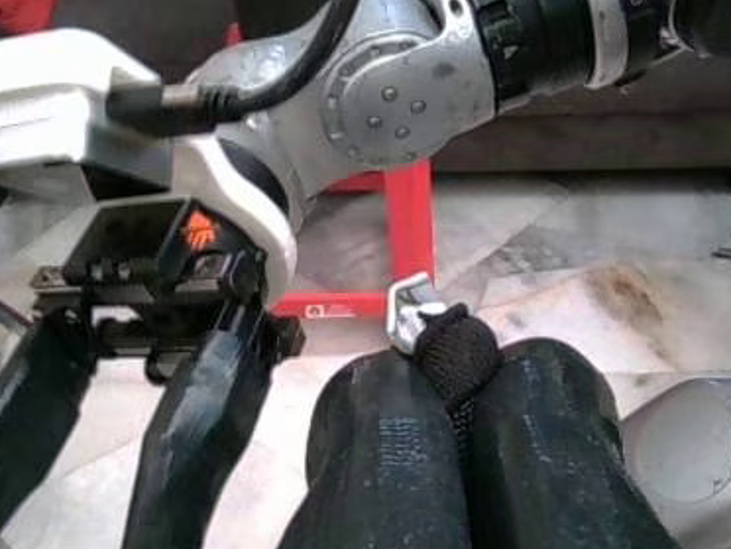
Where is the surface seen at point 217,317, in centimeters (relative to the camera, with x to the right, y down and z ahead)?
(-4.6, 1.4, 25.3)

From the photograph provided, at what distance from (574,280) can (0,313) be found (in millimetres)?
893

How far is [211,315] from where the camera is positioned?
0.259m

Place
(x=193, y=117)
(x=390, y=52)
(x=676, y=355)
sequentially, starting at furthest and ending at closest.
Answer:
(x=676, y=355)
(x=390, y=52)
(x=193, y=117)

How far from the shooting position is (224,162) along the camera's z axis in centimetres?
25.6

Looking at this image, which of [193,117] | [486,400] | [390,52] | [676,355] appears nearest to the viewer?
[486,400]

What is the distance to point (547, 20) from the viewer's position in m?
0.278

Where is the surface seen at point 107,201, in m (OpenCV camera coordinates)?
(-0.080, -0.022, 0.252)

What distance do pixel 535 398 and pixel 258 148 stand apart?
0.226m

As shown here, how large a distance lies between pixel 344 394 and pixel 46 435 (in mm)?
192

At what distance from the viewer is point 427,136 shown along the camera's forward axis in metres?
0.294

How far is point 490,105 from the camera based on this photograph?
0.958 feet

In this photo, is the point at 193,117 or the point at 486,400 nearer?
the point at 486,400

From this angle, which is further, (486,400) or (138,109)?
(138,109)

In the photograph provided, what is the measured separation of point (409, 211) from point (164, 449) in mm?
866

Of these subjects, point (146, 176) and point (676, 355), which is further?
point (676, 355)

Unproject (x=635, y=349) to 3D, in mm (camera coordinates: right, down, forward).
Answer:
(427, 118, 1250)

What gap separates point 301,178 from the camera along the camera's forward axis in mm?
306

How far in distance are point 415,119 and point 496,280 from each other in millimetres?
1097

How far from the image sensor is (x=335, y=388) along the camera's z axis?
0.302ft

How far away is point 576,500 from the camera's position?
0.207 feet

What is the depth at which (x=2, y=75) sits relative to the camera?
0.691 ft
